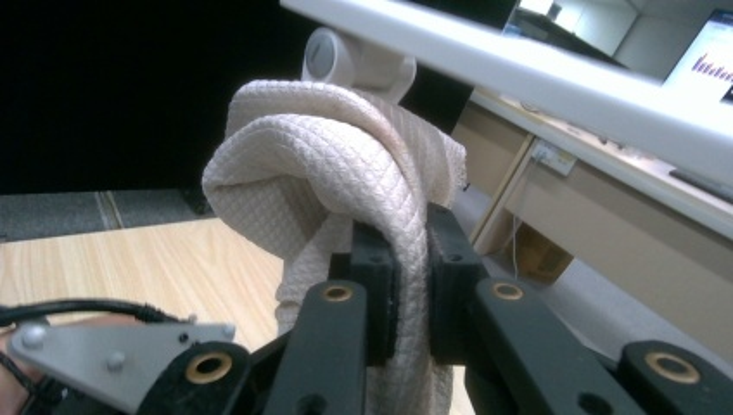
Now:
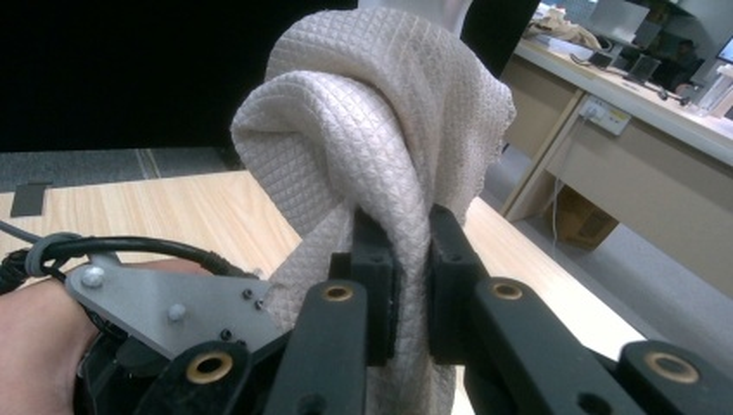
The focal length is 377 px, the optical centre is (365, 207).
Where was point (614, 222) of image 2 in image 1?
[569, 256]
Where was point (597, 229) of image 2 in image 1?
[555, 263]
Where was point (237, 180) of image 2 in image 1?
[200, 229]
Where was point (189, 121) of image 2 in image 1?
[153, 164]
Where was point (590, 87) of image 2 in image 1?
[539, 132]
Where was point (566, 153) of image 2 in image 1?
[521, 191]
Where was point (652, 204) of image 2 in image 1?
[601, 239]
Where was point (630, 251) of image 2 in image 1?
[586, 284]
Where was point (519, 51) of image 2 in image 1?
[474, 99]
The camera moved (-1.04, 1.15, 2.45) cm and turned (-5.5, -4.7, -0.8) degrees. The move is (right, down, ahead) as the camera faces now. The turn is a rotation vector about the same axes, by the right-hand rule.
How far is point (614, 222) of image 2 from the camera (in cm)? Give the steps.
Match in image 1: (569, 256)
Lens distortion: small
Corrected for the turn = (569, 256) rotated by (5.5, 4.7, 0.8) degrees = (608, 224)
Shift in x = 608 − 614 = -6 px, too small to triangulate
Estimated depth ≈ 178.5 cm
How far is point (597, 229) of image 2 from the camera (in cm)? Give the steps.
Match in image 1: (555, 263)
Lens distortion: small
Corrected for the turn = (555, 263) rotated by (5.5, 4.7, 0.8) degrees = (593, 231)
Shift in x = 593 − 597 = -4 px, too small to triangulate
Estimated depth ≈ 181.3 cm
